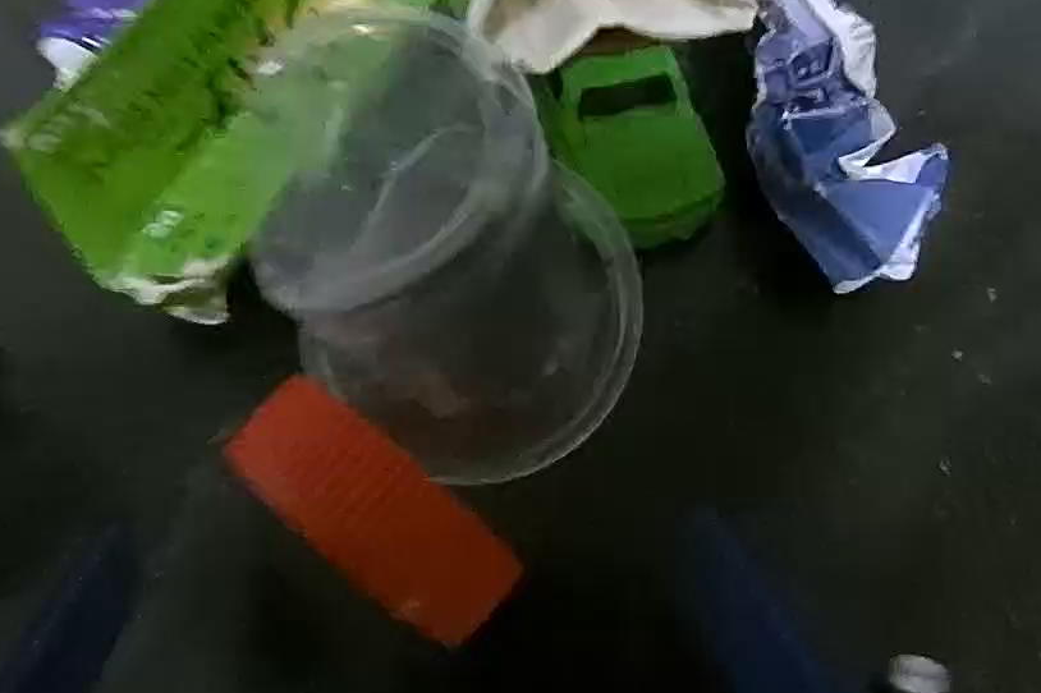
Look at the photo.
length the orange lid please
No need to be exact. Say it as you would aloud.
Answer: Five centimetres.
Set the gripper width for the orange lid: how wide is it? No need to be exact. Say it as you would aloud.
Answer: Two centimetres.
From the camera's point of view, is the orange lid or the crumpled blue wrapper farther away?
Answer: The crumpled blue wrapper.
Compute the norm of the vector from the crumpled blue wrapper at pixel x=833, y=128 to the orange lid at pixel x=372, y=524. No need to be exact. Say it as you would aloud.
Answer: Twelve centimetres.
